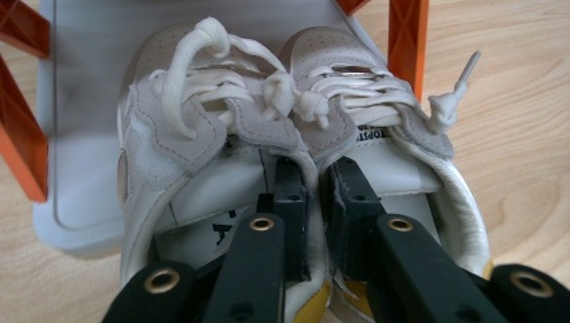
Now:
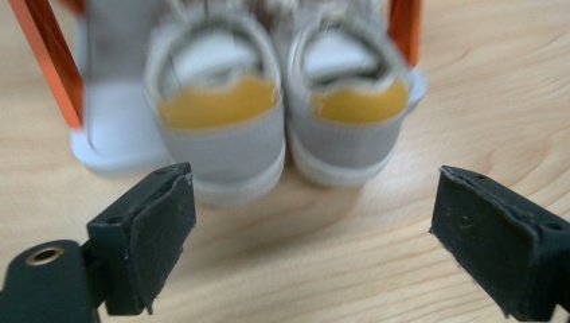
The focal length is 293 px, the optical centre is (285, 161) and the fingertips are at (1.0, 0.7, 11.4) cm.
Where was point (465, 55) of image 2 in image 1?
[468, 87]
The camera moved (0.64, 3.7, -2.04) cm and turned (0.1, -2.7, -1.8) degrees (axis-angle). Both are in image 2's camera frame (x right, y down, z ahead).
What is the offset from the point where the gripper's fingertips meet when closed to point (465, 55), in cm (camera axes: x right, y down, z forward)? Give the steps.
Same point in image 1: (468, 87)
Lens distortion: small
Without the rotation = (468, 87) rotated by (-0.1, 2.7, 1.8) degrees = (490, 91)
Parallax in y = 91 - 55 = 36 px
Pixels from centre = 91 - 161 = -70 px
Depth = (focal length * move down - pixels from centre * move ahead) / parallax = (293 * 3.7 - (-70) * (-2.04)) / 36 = (1084.1 - 142.8) / 36 = 941.3 / 36 = 26.1 cm
Right of the camera ~ 16.3 cm
Down from the camera ~ -9.5 cm
From the fingertips = (right, down, depth) - fingertips = (16.3, -9.5, 26.1) - (1.0, 0.7, 11.4) = (15.3, -10.2, 14.7) cm
Between the fingers? no
